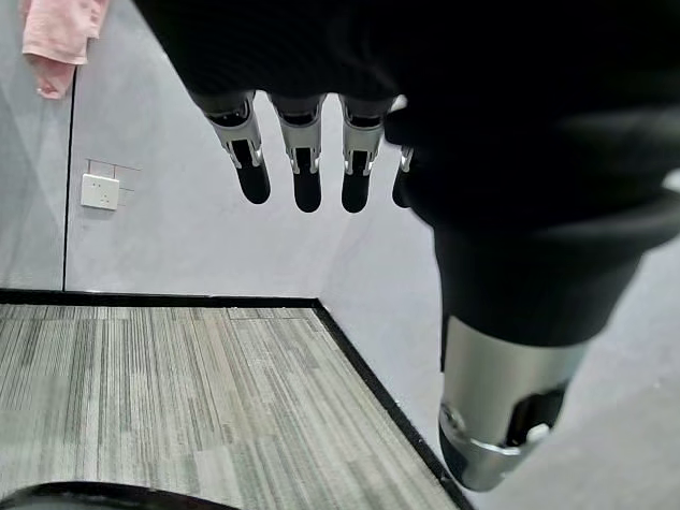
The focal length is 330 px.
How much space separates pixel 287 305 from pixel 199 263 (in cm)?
35.3

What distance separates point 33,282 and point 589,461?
1.242 m

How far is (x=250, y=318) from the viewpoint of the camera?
113.8cm

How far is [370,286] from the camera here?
1.118m

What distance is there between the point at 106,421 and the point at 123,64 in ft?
2.364

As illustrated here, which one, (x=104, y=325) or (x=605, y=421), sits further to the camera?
(x=104, y=325)

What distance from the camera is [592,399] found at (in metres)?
0.586

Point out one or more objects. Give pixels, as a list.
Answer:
- wall socket (100, 191)
- pink cloth (57, 34)

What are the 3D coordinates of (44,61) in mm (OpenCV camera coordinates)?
(-559, -365, 665)

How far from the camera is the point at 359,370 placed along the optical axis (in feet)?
3.516

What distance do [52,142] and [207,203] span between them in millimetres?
325

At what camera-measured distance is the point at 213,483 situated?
62.8 centimetres

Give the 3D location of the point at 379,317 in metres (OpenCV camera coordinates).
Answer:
(0.126, 0.200, 1.054)

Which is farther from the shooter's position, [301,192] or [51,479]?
[51,479]

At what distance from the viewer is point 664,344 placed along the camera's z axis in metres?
0.533

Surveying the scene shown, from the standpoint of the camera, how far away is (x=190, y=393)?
78.7 centimetres

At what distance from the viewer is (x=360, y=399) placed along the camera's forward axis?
0.979 m

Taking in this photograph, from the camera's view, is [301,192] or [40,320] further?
[40,320]
